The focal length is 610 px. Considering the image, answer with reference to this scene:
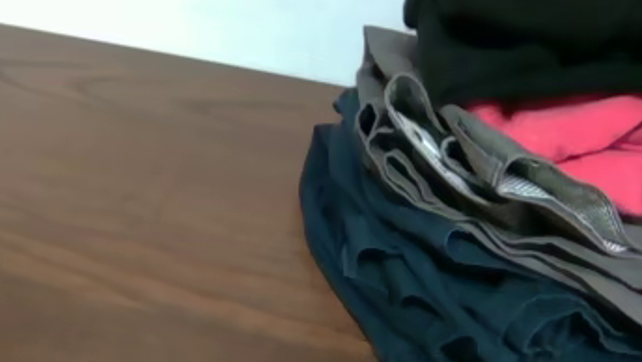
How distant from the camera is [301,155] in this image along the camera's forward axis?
0.48m

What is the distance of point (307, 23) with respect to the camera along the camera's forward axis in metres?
0.58

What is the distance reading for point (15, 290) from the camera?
30.2cm

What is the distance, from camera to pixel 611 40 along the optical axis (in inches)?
12.24

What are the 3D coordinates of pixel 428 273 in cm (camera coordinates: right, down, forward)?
(5.3, 4.7, 31.4)

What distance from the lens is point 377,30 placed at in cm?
48.0

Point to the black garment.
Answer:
(613,4)

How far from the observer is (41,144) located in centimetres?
42.6

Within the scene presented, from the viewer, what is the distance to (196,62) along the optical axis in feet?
1.98

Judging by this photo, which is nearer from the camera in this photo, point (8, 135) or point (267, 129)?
point (8, 135)

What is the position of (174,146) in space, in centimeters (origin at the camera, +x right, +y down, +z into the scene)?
(-11.3, -2.7, 45.8)

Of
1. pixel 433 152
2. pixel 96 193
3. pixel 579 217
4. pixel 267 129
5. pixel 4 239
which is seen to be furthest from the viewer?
pixel 267 129

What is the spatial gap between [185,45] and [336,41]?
151mm

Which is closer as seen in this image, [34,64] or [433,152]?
[433,152]

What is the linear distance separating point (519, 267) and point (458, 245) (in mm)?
29

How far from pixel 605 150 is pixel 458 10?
0.10m

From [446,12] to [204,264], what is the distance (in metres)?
0.19

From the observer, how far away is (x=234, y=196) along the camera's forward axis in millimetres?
416
